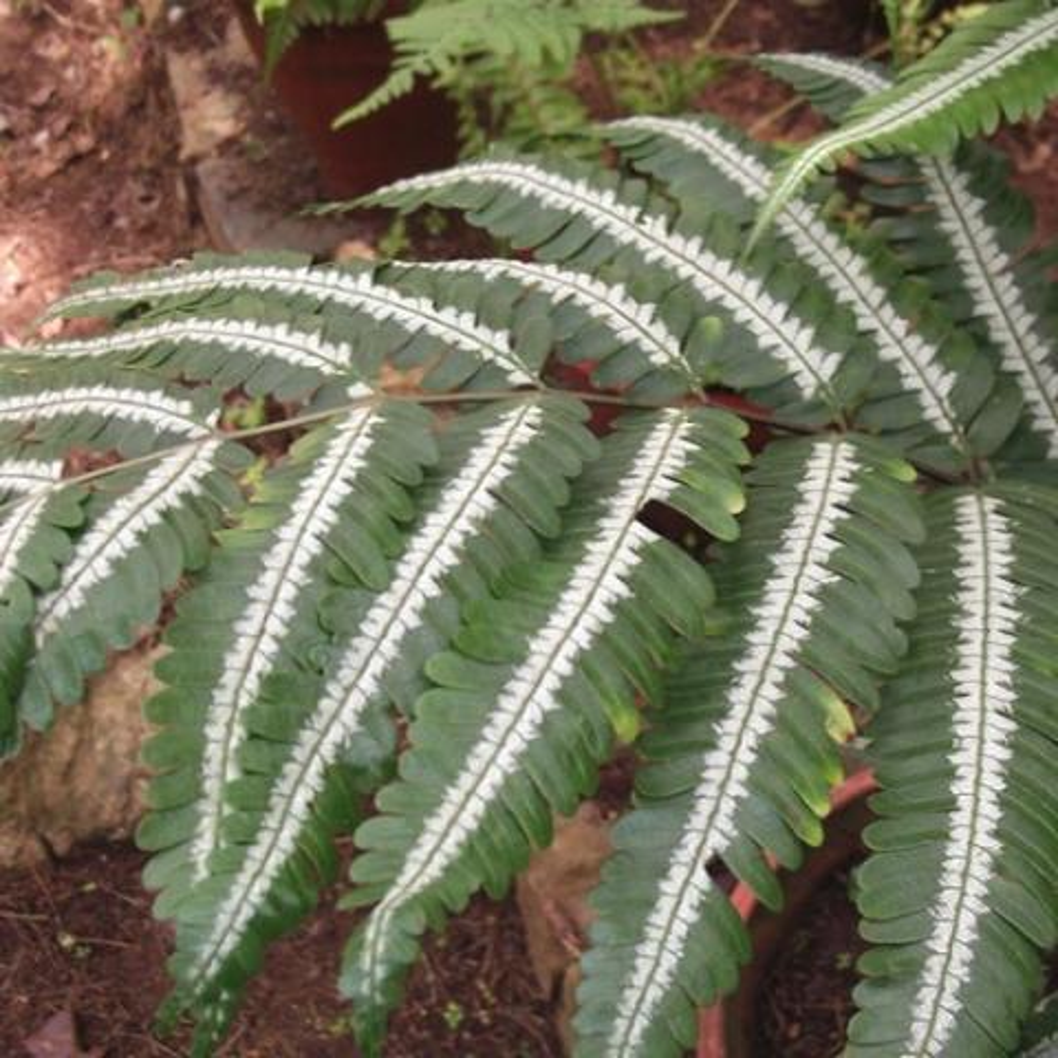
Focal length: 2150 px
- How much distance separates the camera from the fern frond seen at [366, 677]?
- 54.9 centimetres
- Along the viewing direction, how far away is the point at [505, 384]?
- 61.5 centimetres
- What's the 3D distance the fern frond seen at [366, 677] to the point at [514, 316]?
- 12.9 centimetres
